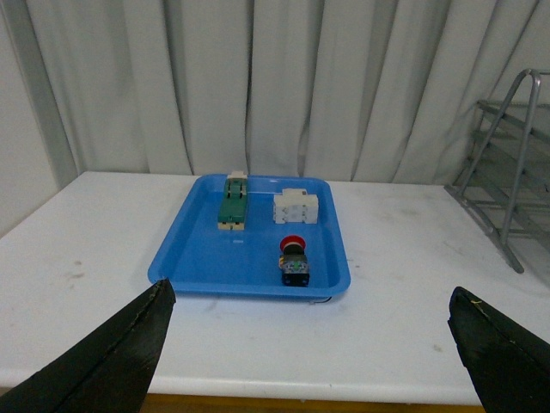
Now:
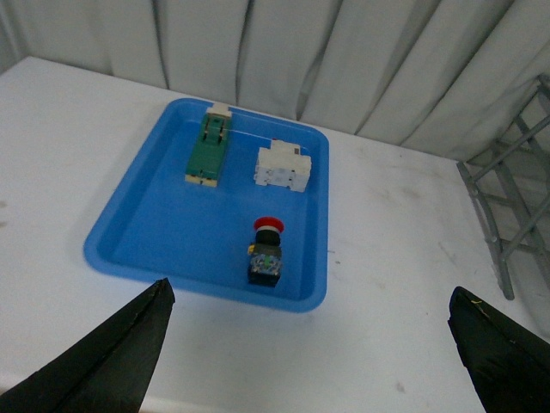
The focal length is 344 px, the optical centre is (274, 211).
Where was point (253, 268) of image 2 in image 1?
[286, 271]
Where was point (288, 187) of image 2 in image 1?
[303, 221]
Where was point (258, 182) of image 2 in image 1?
[277, 222]
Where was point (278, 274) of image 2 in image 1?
[307, 273]
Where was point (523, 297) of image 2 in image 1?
[533, 269]
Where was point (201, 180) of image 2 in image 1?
[231, 225]
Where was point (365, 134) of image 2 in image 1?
[359, 179]
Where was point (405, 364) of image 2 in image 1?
[437, 330]
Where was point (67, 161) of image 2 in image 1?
[123, 230]
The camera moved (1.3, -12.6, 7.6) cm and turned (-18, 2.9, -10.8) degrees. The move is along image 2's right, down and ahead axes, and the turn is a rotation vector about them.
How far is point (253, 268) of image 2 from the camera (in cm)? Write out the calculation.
In image 1: (286, 271)
Lens distortion: small
With the camera's turn undone = (286, 271) rotated by (18, -2.9, 10.8) degrees = (267, 162)
Disparity in y = 162 - 268 = -106 px
Pixels from centre = 162 - 211 = -49 px
Depth = (focal length * move down - pixels from centre * move ahead) / disparity = (344 * (-12.6) - (-49) * 7.6) / (-106) = (-4334.4 - (-372.4)) / (-106) = -3962 / (-106) = 37.4 cm
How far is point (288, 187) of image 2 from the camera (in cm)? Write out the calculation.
In image 1: (303, 221)
Lens distortion: small
With the camera's turn undone = (303, 221) rotated by (18, -2.9, 10.8) degrees = (294, 115)
Disparity in y = 115 - 187 = -72 px
Pixels from centre = 115 - 211 = -96 px
Depth = (focal length * move down - pixels from centre * move ahead) / disparity = (344 * (-12.6) - (-96) * 7.6) / (-72) = (-4334.4 - (-729.6)) / (-72) = -3604.8 / (-72) = 50.1 cm
